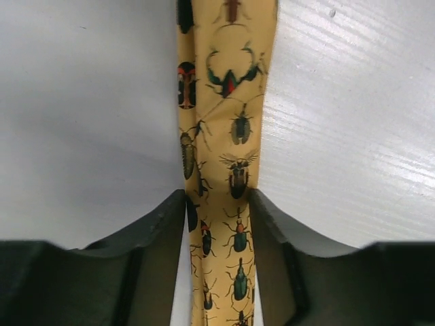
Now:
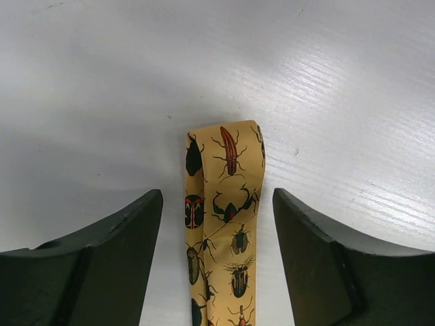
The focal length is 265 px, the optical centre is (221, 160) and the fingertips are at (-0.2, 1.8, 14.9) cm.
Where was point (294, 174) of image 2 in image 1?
[326, 45]
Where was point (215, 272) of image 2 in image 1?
[210, 163]
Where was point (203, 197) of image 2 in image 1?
[194, 55]
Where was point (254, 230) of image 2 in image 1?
[259, 117]
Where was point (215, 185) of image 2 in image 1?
[209, 36]
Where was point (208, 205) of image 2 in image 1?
[200, 68]
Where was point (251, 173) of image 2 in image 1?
[257, 26]
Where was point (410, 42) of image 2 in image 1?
out of view
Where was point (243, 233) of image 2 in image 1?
[245, 118]
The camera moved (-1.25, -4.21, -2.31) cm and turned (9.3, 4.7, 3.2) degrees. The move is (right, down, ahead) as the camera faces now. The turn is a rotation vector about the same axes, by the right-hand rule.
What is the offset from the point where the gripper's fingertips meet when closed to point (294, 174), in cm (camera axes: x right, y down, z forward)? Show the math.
Match in image 1: (326, 45)
Lens distortion: small
Without the rotation = (326, 45) rotated by (-9.3, -4.7, -3.2) degrees = (292, 91)
Parallax in y = 91 - 174 = -83 px
Pixels from centre = 91 - 160 = -69 px
Depth = (focal length * move down - pixels from centre * move ahead) / parallax = (265 * (-4.21) - (-69) * (-2.31)) / (-83) = (-1115.65 - 159.39) / (-83) = -1275.04 / (-83) = 15.4 cm
Right of the camera = (x - centre x) * depth / focal length = (294 - 221) * 15.4 / 265 = 4.2 cm
Down from the camera = (y - centre y) * depth / focal length = (174 - 160) * 15.4 / 265 = 0.8 cm
From the fingertips = (right, down, depth) - fingertips = (4.2, 0.8, 15.4) - (-0.2, 1.8, 14.9) = (4.4, -1.0, 0.5) cm
Between the fingers? maybe
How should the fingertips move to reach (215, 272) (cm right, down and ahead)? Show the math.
Match in image 1: (210, 163)
Lens distortion: small
Without the rotation = (210, 163) rotated by (-9.3, -4.7, -3.2) degrees = (189, 208)
Parallax in y = 208 - 272 = -64 px
Pixels from centre = 208 - 160 = 48 px
Depth = (focal length * move down - pixels from centre * move ahead) / parallax = (265 * (-4.21) - 48 * (-2.31)) / (-64) = (-1115.65 - (-110.88)) / (-64) = -1004.77 / (-64) = 15.7 cm
Right of the camera = (x - centre x) * depth / focal length = (215 - 221) * 15.7 / 265 = -0.4 cm
Down from the camera = (y - centre y) * depth / focal length = (272 - 160) * 15.7 / 265 = 6.6 cm
From the fingertips = (right, down, depth) - fingertips = (-0.4, 6.6, 15.7) - (-0.2, 1.8, 14.9) = (-0.2, 4.8, 0.8) cm
Between the fingers? no
